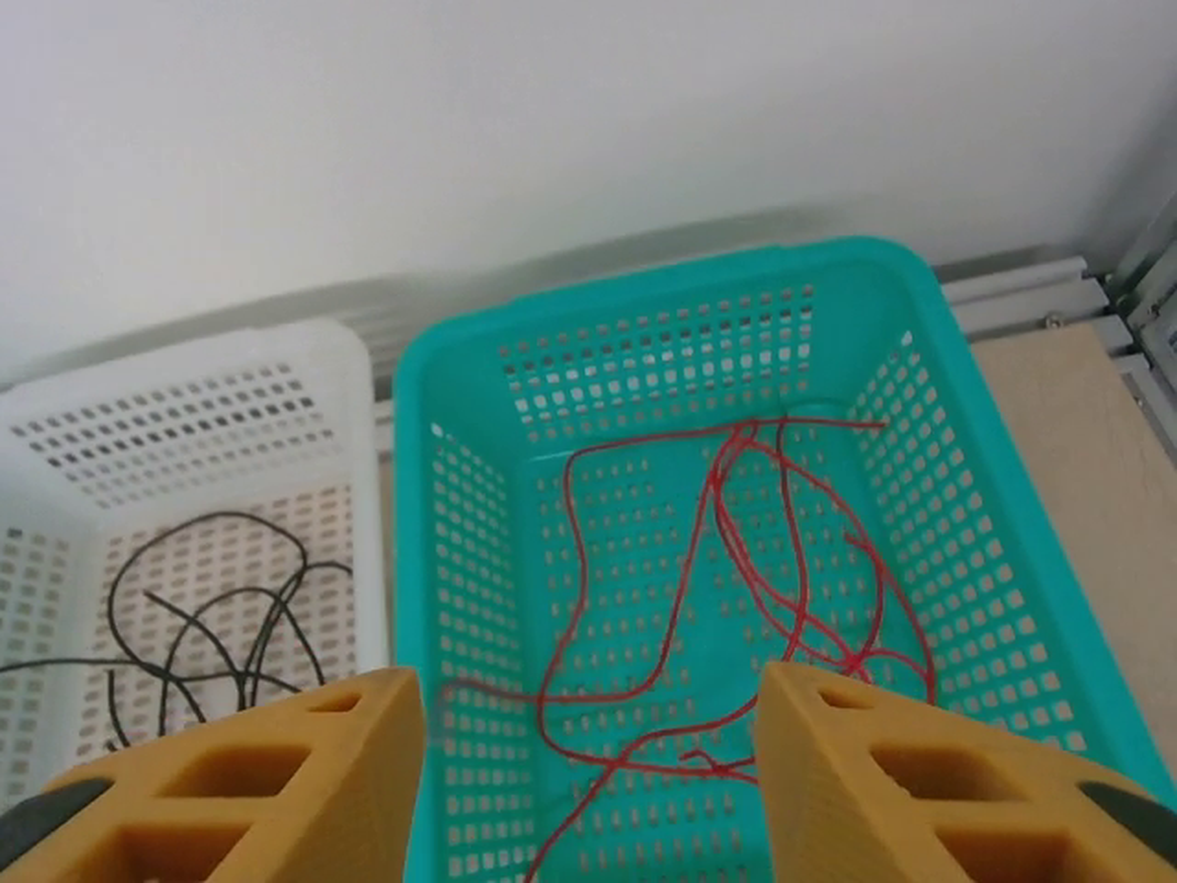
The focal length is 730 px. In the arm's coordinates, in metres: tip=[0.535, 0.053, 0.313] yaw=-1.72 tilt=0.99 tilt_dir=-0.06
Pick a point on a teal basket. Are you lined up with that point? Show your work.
Teal basket: pixel (835, 330)
Going straight down, the gripper lands at: (677, 806)
Offset right in the picture ≈ 0.098 m
Offset up in the picture ≈ 0.222 m
Picture right, in the arm's axes = (cos(yaw), sin(yaw)) = (cos(-1.72), sin(-1.72)) = (-0.149, -0.989)
Picture up, in the arm's axes = (-sin(yaw), cos(yaw)) = (0.989, -0.149)
Move = offset right × picture right + offset up × picture up = 0.098 × (-0.149, -0.989) + 0.222 × (0.989, -0.149) = (0.205, -0.130) m
Target = tip + move = (0.535, 0.053) + (0.205, -0.130) = (0.740, -0.077) m
Distance to move = √(0.205² + (-0.130)²) = 0.243 m
Lined up (within 0.02 m)? 0.243 ≥ 0.02, so no
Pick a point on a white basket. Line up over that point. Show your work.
White basket: pixel (251, 422)
Going straight down, the gripper lands at: (677, 806)
Offset right in the picture ≈ -0.232 m
Offset up in the picture ≈ 0.196 m
Picture right, in the arm's axes = (cos(yaw), sin(yaw)) = (cos(-1.72), sin(-1.72)) = (-0.149, -0.989)
Picture up, in the arm's axes = (-sin(yaw), cos(yaw)) = (0.989, -0.149)
Move = offset right × picture right + offset up × picture up = -0.232 × (-0.149, -0.989) + 0.196 × (0.989, -0.149) = (0.228, 0.200) m
Target = tip + move = (0.535, 0.053) + (0.228, 0.200) = (0.763, 0.253) m
Distance to move = √(0.228² + 0.200²) = 0.303 m
Already lined up (within 0.02 m)? 0.303 ≥ 0.02, so no
